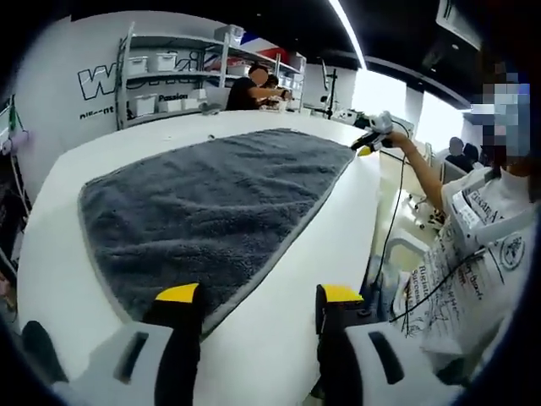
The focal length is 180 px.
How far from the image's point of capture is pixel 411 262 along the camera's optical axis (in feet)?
3.514

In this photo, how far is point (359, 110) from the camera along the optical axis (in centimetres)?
450.2

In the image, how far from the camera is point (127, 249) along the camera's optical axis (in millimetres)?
128

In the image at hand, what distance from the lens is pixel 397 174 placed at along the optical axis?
3.137m

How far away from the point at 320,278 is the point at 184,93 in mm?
3248

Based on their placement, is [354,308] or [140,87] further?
[140,87]

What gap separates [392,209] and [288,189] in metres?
2.326

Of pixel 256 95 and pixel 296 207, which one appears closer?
pixel 296 207

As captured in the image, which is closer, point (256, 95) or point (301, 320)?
point (301, 320)

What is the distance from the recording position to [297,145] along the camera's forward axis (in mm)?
472

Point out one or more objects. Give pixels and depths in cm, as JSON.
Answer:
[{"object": "flat dark-grey fleecy towel", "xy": [215, 203], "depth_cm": 20.6}]

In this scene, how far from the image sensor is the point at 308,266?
154 mm

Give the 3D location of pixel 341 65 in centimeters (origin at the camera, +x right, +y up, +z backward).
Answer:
(253.6, 451.9, -409.1)

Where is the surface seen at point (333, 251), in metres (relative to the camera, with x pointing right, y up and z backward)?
(0.071, -0.049, -0.170)

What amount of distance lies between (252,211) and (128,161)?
0.339 meters

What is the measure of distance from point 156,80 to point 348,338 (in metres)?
3.084

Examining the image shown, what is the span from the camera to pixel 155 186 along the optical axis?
22.3cm

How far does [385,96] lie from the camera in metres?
3.810
